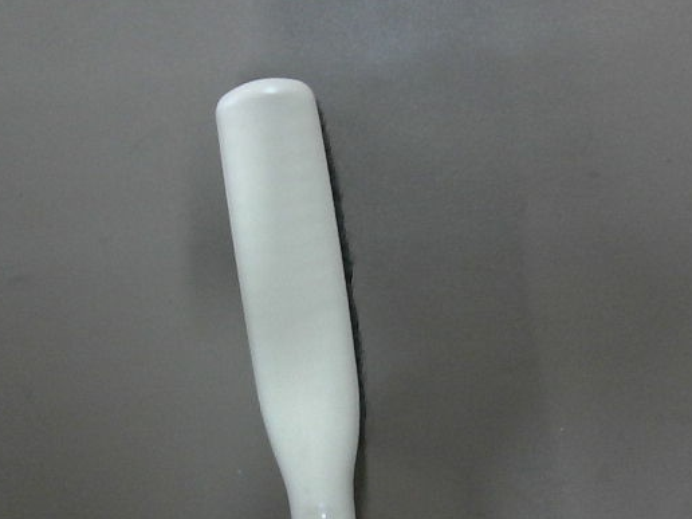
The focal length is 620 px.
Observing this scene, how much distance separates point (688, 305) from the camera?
0.882ft

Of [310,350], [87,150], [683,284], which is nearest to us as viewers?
[310,350]

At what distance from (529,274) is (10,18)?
0.896 feet

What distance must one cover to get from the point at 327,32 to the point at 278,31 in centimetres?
2.3

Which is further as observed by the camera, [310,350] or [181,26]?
[181,26]

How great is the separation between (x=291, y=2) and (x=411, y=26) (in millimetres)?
56

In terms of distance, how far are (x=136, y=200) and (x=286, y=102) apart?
0.334 ft

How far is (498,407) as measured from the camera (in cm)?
27.7

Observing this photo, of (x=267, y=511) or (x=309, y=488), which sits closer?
(x=309, y=488)

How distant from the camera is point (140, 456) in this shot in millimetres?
292

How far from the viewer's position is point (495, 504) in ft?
0.91

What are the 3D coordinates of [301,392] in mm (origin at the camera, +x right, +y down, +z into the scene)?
(-17, 50, 232)

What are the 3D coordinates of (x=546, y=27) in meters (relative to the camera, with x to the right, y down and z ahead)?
(0.087, -0.101, 0.273)

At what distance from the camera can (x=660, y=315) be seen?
27.0 centimetres

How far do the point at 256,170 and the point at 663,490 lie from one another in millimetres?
219

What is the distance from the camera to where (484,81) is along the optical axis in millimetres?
275

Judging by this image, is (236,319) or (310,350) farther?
(236,319)

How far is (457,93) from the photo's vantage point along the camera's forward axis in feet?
0.91

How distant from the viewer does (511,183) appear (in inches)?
10.82

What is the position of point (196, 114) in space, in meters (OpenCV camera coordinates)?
(-0.070, -0.068, 0.287)

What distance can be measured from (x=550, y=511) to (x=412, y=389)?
8.0cm

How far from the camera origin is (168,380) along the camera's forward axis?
0.29 meters

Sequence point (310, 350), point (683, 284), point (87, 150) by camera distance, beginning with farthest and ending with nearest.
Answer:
point (87, 150) → point (683, 284) → point (310, 350)
